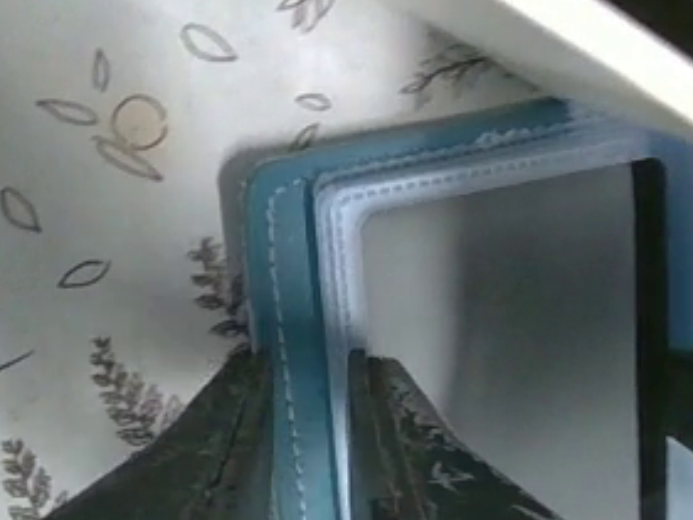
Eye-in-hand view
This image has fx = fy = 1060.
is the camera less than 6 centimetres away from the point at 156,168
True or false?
False.
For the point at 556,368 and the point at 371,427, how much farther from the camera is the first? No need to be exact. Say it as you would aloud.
Five centimetres.
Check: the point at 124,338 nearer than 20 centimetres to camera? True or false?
True.
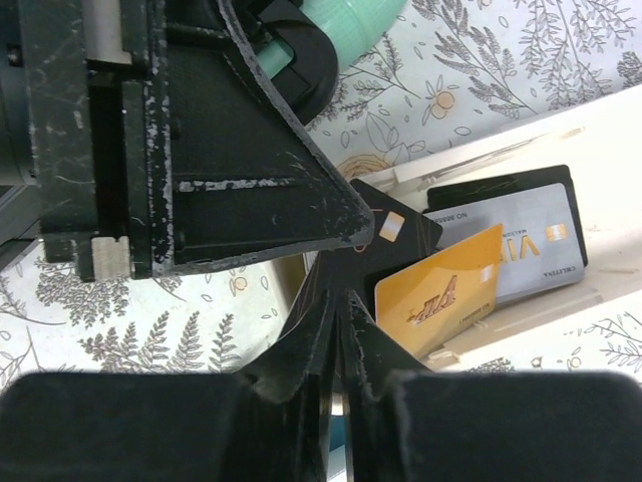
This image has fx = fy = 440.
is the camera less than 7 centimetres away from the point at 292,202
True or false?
False.
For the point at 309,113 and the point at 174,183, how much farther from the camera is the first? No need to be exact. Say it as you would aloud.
Nine centimetres.
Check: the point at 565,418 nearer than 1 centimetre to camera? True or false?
False.
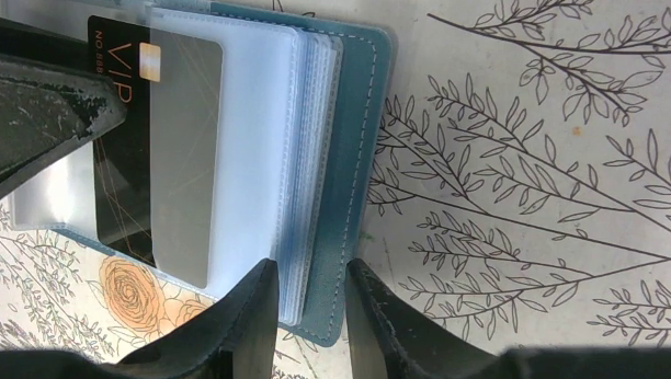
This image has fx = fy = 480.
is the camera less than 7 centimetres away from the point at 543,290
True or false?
False.
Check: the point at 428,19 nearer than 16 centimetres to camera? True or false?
True.
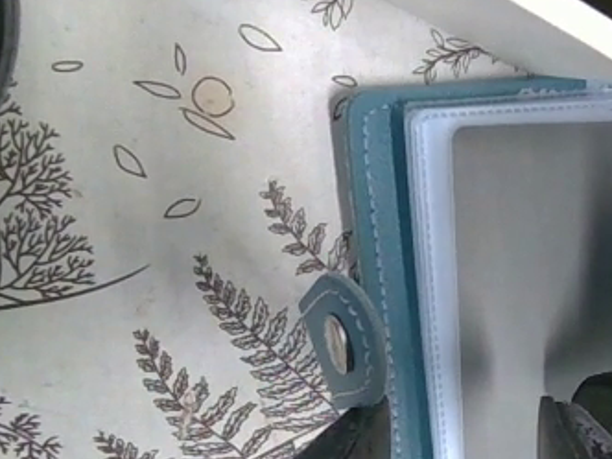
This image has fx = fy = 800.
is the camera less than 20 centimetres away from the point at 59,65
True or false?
True.
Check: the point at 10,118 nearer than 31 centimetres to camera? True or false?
True.
